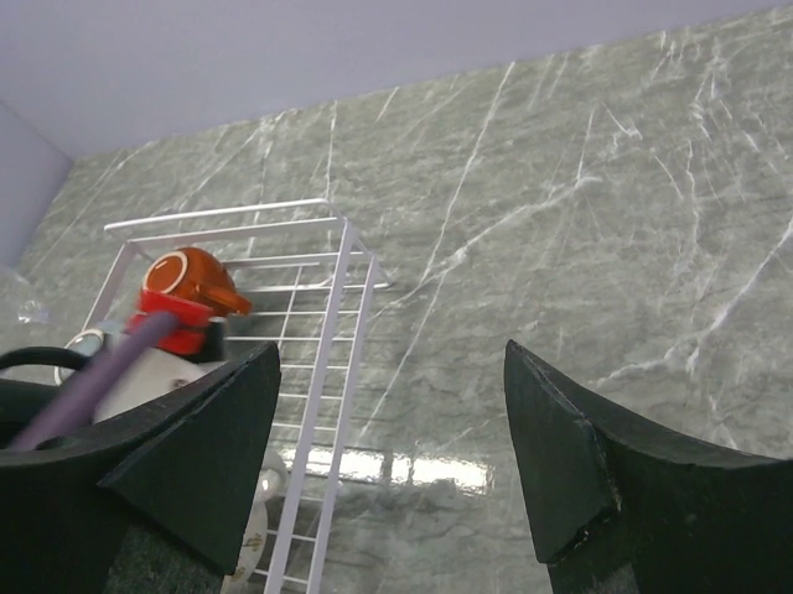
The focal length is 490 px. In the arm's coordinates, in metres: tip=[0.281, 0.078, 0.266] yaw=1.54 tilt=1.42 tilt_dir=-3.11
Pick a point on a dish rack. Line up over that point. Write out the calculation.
Dish rack: pixel (293, 293)
Spot straight below the gripper: (529, 488)
Error right in the picture ≈ -0.227 m
Error up in the picture ≈ 0.208 m
Picture right, in the arm's axes = (cos(yaw), sin(yaw)) = (cos(1.54), sin(1.54)) = (0.031, 1.000)
Picture up, in the arm's axes = (-sin(yaw), cos(yaw)) = (-1.000, 0.031)
Move = error right × picture right + error up × picture up = -0.227 × (0.031, 1.000) + 0.208 × (-1.000, 0.031) = (-0.215, -0.221) m
Goal = tip + move = (0.281, 0.078) + (-0.215, -0.221) = (0.066, -0.143) m
Length of the move = √((-0.215)² + (-0.221)²) = 0.308 m
Lined up already (within 0.02 m)? 0.308 ≥ 0.02, so no
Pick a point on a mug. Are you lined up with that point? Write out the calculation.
Mug: pixel (188, 272)
Spot straight below the gripper: (529, 488)
Error right in the picture ≈ -0.271 m
Error up in the picture ≈ 0.184 m
Picture right, in the arm's axes = (cos(yaw), sin(yaw)) = (cos(1.54), sin(1.54)) = (0.031, 1.000)
Picture up, in the arm's axes = (-sin(yaw), cos(yaw)) = (-1.000, 0.031)
Move = error right × picture right + error up × picture up = -0.271 × (0.031, 1.000) + 0.184 × (-1.000, 0.031) = (-0.192, -0.265) m
Goal = tip + move = (0.281, 0.078) + (-0.192, -0.265) = (0.089, -0.187) m
Length of the move = √((-0.192)² + (-0.265)²) = 0.327 m
Lined up (within 0.02 m)? 0.327 ≥ 0.02, so no
